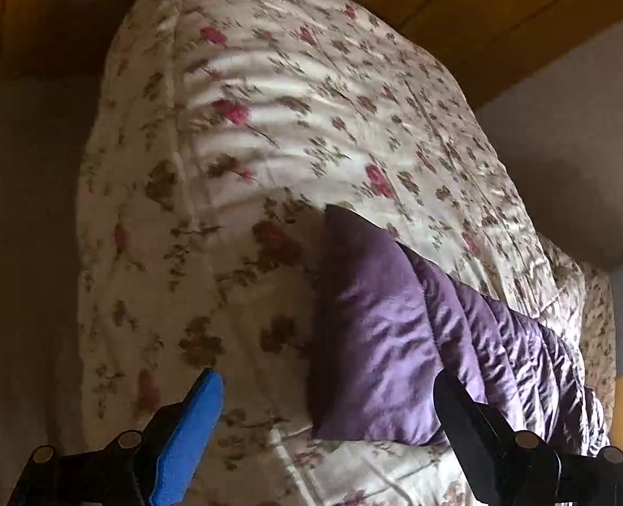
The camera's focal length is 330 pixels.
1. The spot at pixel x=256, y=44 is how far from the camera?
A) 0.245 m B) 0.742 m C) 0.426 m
A) 0.245 m
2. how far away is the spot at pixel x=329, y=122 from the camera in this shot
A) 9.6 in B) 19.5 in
A) 9.6 in
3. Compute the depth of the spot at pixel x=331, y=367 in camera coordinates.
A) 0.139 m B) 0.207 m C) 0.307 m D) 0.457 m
A) 0.139 m
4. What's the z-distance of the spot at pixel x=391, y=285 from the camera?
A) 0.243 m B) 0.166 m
B) 0.166 m
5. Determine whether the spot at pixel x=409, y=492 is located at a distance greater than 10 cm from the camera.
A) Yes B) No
A) Yes
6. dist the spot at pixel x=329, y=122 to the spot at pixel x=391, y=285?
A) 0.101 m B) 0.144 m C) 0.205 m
B) 0.144 m
